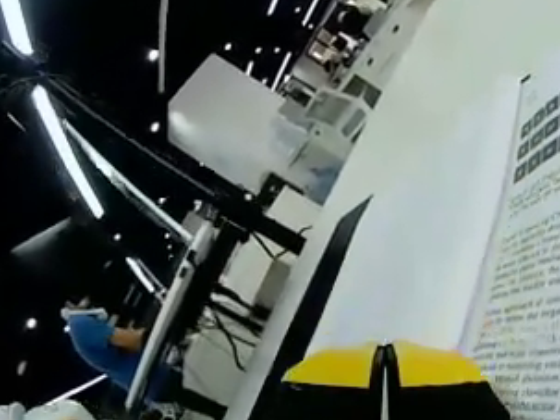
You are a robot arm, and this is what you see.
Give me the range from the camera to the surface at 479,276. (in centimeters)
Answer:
13.2 cm
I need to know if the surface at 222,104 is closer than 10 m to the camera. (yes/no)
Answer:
yes
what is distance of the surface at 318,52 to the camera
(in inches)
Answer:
195.7 in
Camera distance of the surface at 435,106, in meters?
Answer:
0.344 m
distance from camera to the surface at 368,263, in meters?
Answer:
0.274 m
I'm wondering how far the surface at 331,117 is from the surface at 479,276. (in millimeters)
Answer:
3268 mm
